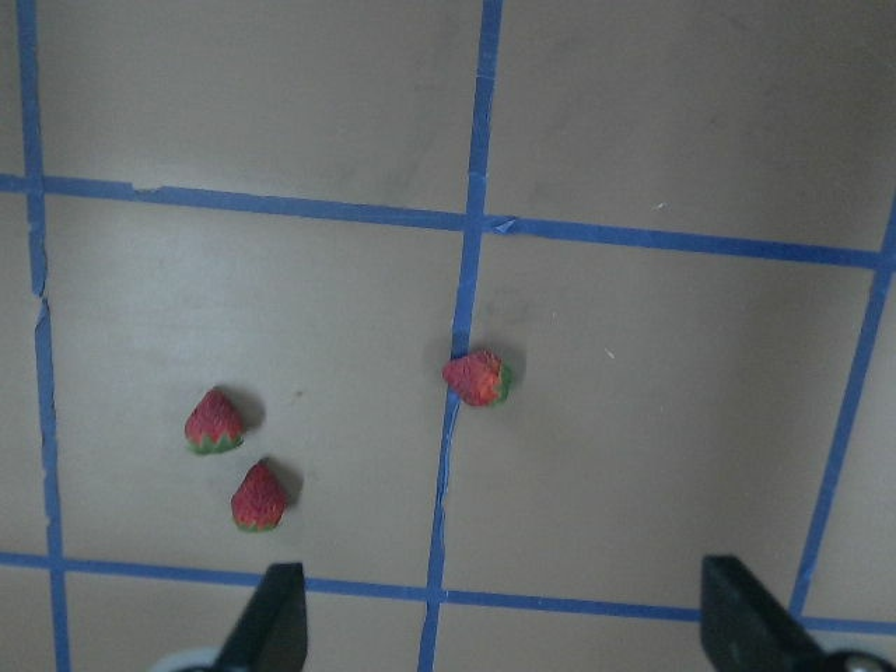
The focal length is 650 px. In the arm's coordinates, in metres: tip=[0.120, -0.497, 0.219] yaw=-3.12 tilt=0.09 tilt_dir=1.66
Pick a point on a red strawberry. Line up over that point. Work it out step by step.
Red strawberry: pixel (478, 377)
Where the gripper would land: (473, 372)
Offset right in the picture ≈ 0.003 m
Offset up in the picture ≈ -0.003 m
Picture right, in the arm's axes = (cos(yaw), sin(yaw)) = (cos(-3.12), sin(-3.12)) = (-1.000, -0.022)
Picture up, in the arm's axes = (-sin(yaw), cos(yaw)) = (0.022, -1.000)
Move = offset right × picture right + offset up × picture up = 0.003 × (-1.000, -0.022) + (-0.003) × (0.022, -1.000) = (-0.003, 0.003) m
Goal = tip + move = (0.120, -0.497) + (-0.003, 0.003) = (0.117, -0.494) m
Distance to move = √((-0.003)² + 0.003²) = 0.004 m
Lined up already (within 0.02 m)? 0.004 < 0.02, so yes
